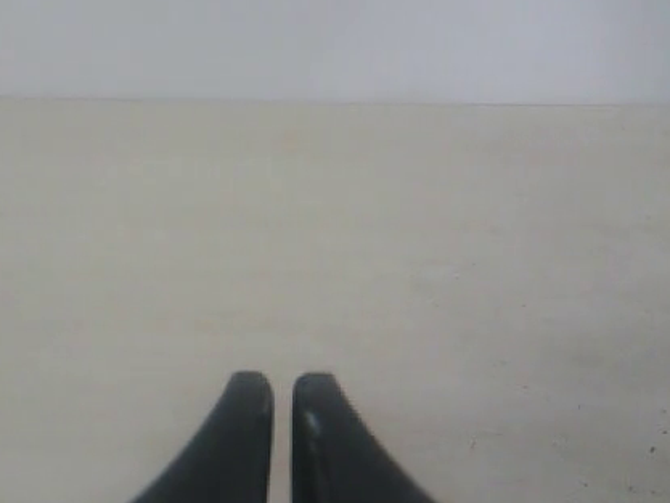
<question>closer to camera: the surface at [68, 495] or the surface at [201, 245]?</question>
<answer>the surface at [68, 495]</answer>
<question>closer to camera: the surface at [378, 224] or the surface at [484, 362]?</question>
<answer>the surface at [484, 362]</answer>
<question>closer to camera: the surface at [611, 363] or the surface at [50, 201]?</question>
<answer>the surface at [611, 363]</answer>
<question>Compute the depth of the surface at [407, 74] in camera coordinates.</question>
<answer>655 mm</answer>
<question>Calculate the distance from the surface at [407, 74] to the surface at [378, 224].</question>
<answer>201 mm</answer>
